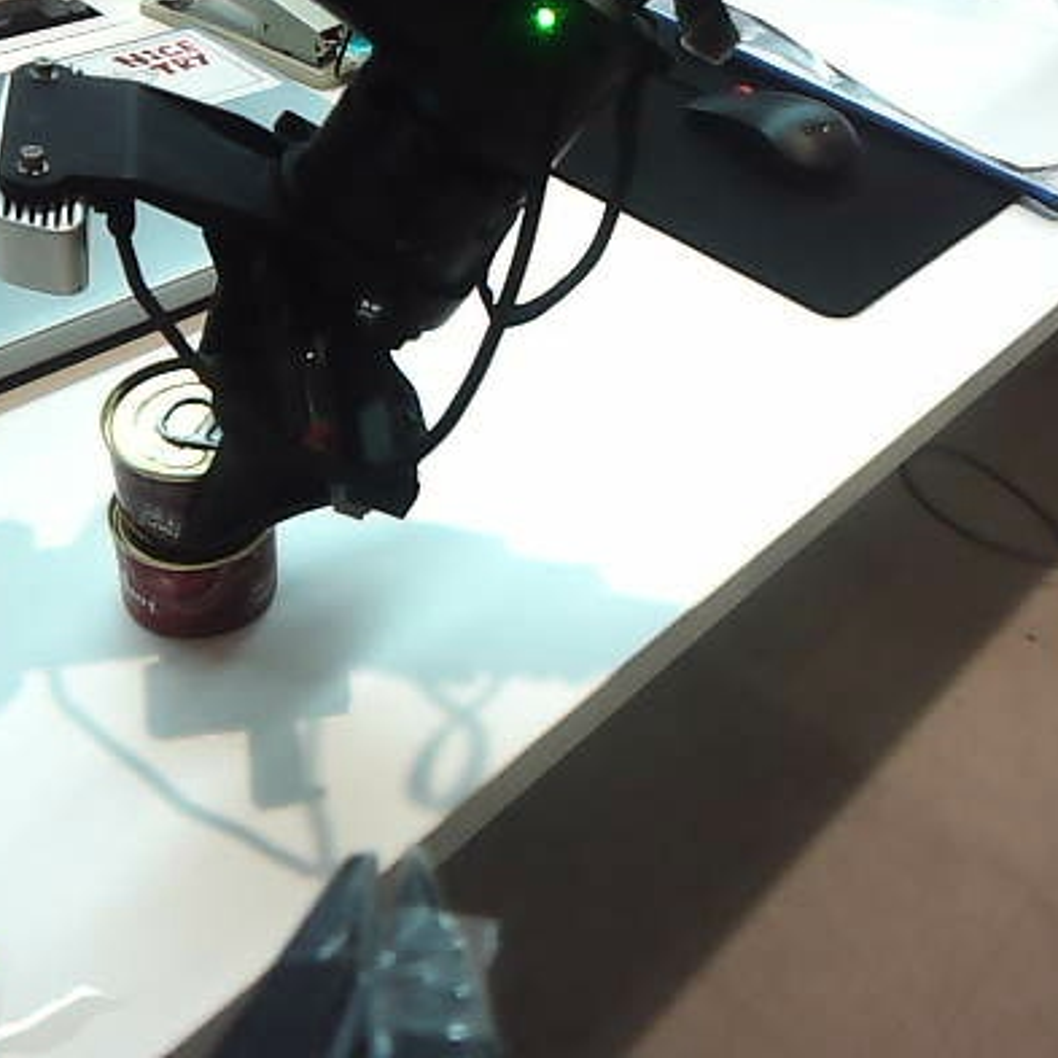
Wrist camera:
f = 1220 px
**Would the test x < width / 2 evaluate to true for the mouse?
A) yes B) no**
B

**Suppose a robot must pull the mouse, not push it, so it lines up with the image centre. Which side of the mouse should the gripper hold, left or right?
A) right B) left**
B

